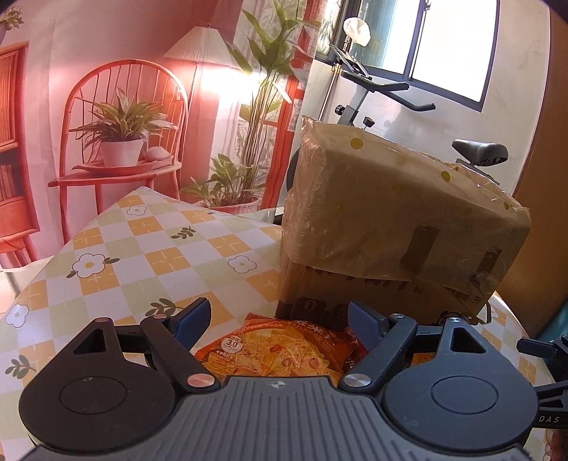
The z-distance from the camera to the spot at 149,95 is 64 cm.
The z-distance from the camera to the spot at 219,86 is 77 cm.
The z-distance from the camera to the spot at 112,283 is 30 cm.
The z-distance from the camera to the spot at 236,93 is 82 cm.
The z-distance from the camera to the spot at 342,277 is 27 cm.
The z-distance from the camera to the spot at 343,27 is 126 cm.
